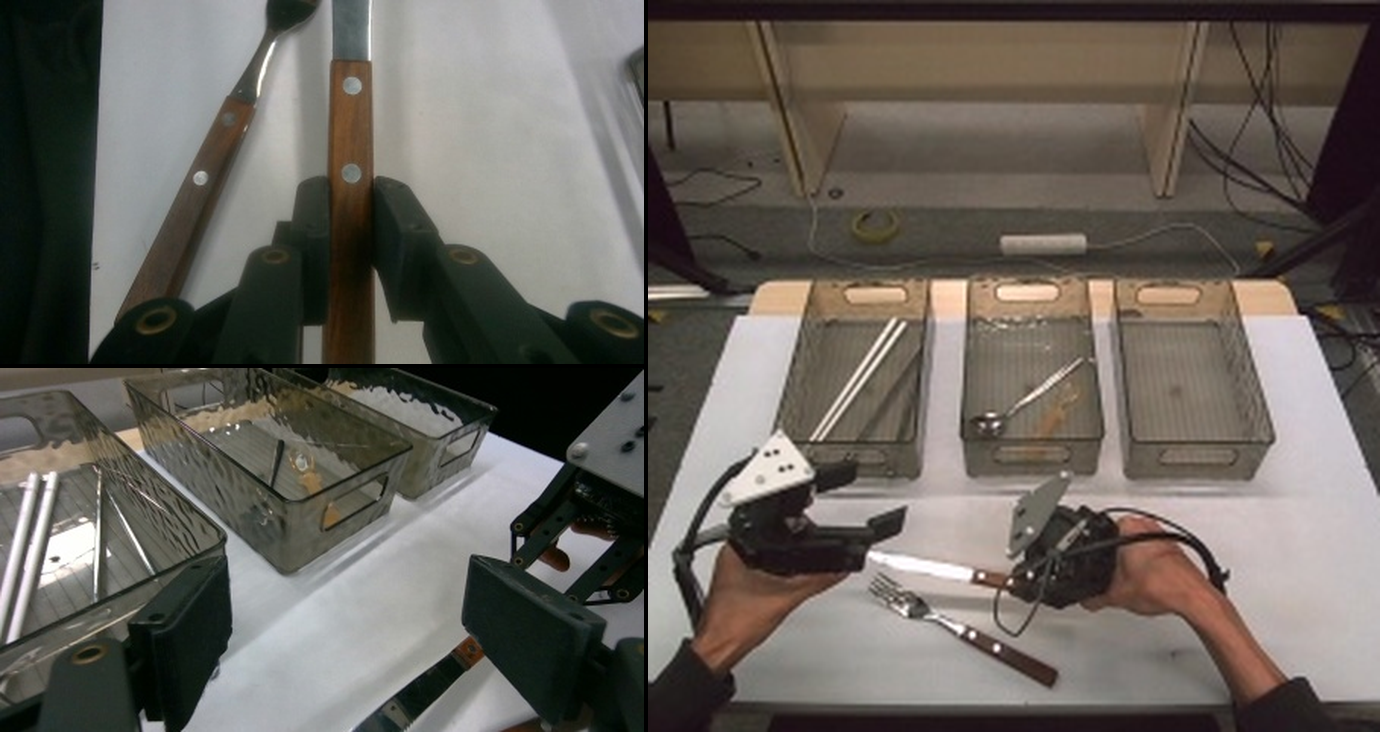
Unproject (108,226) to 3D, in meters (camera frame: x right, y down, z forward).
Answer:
(-0.087, 0.018, 0.134)

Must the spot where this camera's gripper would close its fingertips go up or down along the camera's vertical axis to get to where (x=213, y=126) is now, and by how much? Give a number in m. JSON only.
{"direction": "up", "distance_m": 0.030}

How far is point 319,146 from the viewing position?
144 millimetres

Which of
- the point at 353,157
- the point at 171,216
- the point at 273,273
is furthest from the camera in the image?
the point at 171,216

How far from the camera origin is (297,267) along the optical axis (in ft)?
0.208

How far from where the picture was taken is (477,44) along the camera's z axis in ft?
0.514

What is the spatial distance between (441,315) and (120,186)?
0.133m

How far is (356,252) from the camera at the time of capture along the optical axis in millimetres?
88

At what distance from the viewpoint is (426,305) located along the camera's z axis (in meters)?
0.071

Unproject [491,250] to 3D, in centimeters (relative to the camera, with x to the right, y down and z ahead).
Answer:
(6.9, 2.8, 13.4)

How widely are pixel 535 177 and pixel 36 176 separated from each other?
0.829 feet

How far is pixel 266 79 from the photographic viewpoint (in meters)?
0.151

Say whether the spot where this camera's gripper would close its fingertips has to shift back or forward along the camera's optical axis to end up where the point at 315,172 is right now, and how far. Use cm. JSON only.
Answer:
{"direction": "forward", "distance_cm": 2.9}

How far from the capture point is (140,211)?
5.36 inches

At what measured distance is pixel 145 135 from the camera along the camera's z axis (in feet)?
0.472

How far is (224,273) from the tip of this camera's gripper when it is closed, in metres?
0.059

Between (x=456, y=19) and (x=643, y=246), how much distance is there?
12.8cm

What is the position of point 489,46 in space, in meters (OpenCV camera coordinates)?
(0.080, -0.065, 0.157)

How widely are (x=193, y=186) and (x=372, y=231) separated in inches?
3.02

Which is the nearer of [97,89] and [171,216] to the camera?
[171,216]

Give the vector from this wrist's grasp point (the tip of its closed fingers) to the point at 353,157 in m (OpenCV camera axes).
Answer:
(0.000, -0.013, -0.023)

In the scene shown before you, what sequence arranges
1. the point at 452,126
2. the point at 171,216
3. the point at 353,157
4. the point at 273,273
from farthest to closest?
the point at 452,126 > the point at 171,216 > the point at 353,157 > the point at 273,273

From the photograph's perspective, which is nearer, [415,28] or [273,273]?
[273,273]

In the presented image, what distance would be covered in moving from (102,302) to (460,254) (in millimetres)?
133

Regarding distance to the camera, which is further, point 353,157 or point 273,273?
point 353,157

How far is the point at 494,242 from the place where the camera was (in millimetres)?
135

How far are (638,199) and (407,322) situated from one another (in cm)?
11.3
